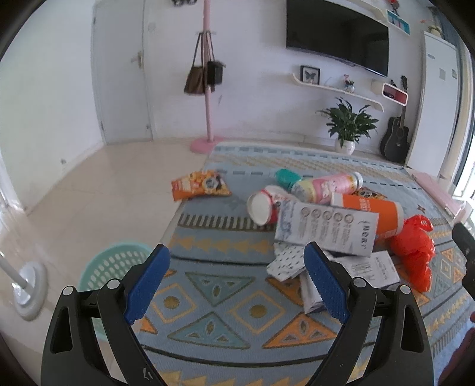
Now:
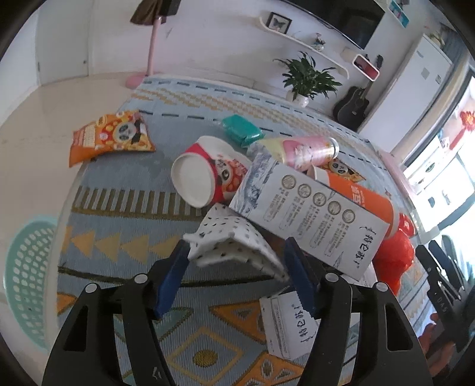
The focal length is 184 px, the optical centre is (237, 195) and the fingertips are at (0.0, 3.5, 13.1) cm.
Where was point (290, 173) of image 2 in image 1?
[305, 206]
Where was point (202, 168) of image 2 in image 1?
[264, 201]
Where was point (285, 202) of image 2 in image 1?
[306, 224]
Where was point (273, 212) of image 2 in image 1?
[302, 233]
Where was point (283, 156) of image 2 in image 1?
[313, 190]
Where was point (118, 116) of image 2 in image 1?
[203, 174]
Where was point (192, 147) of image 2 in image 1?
[258, 190]
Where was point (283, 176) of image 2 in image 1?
[301, 209]
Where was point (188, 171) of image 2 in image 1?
[256, 203]
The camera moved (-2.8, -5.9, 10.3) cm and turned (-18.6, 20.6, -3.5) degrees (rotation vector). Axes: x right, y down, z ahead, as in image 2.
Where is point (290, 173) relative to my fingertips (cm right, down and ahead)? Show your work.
In image 1: (305, 206)
Lens distortion: too large to triangulate
Depth ≈ 14.1 cm
Right of the camera ≈ 4.2 cm
Down from the camera ≈ -1.8 cm
Offset = (right, down, depth) − fingertips = (4.2, -1.8, 14.1) − (0.0, 3.5, 13.1) = (4.2, -5.3, 1.0) cm
If I closed now, would that point be between the fingertips? no
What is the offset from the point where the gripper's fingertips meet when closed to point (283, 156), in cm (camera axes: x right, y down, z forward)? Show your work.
In image 1: (313, 190)
Lens distortion: too large to triangulate
Depth ≈ 18.8 cm
Right of the camera ≈ 4.8 cm
Down from the camera ≈ -4.2 cm
Offset = (right, down, depth) − fingertips = (4.8, -4.2, 18.8) − (0.0, 3.5, 13.1) = (4.8, -7.7, 5.7) cm
If I closed now, would that point be between the fingertips? no
